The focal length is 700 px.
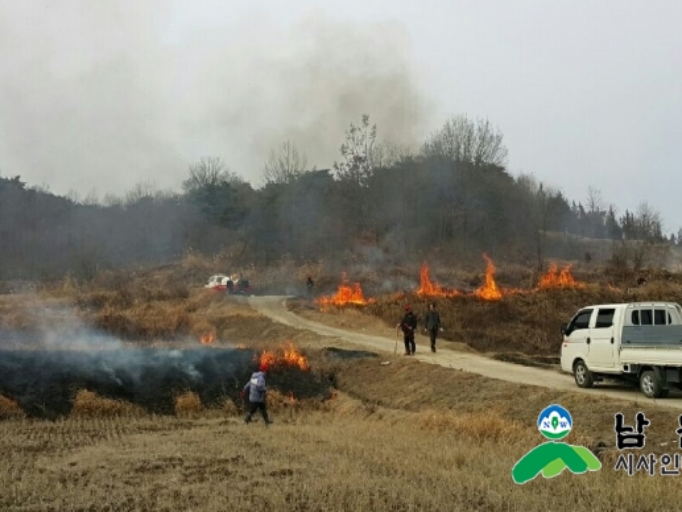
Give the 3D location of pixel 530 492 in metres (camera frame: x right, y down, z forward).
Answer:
(2.62, 3.29, 10.06)

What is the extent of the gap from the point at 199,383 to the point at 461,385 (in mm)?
8323

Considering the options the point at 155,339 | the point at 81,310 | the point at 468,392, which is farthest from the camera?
the point at 81,310

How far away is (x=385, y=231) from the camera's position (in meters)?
73.8

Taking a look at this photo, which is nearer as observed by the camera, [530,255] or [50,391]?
[50,391]

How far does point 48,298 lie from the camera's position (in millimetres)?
43409

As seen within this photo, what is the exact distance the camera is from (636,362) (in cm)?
1778

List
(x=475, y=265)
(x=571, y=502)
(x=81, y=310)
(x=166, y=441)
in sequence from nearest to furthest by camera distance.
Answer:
(x=571, y=502) < (x=166, y=441) < (x=81, y=310) < (x=475, y=265)

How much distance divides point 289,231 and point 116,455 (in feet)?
213

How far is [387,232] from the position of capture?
7345 cm

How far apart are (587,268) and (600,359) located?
155 ft

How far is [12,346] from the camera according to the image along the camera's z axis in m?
24.7

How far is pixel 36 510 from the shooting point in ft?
30.9

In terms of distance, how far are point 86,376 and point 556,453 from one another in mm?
14790

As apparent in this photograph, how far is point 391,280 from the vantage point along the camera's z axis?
51722 millimetres

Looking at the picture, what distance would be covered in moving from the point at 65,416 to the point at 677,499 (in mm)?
15659

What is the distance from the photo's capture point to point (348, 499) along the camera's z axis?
990 cm

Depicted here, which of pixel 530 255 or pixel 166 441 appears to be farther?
pixel 530 255

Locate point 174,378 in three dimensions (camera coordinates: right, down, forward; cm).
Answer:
(-546, 402, 2276)

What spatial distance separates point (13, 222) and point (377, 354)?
1934 inches

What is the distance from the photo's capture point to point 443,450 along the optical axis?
42.9 feet

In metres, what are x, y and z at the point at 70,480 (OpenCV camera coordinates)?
(-4.42, 3.68, 11.17)

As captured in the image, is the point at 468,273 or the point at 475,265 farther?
the point at 475,265
